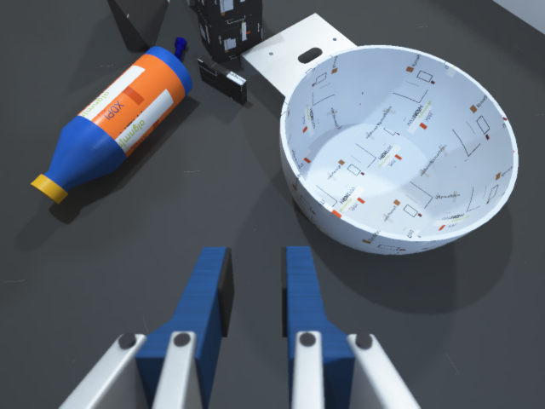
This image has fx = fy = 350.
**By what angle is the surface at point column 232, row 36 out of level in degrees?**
90°

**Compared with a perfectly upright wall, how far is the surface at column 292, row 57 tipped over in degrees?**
90°

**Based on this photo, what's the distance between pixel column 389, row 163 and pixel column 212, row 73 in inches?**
9.3 inches

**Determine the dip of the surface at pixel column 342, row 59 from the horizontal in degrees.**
89°

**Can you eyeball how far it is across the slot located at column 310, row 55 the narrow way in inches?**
0.7 inches

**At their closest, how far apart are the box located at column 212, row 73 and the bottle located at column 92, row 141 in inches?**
1.1 inches

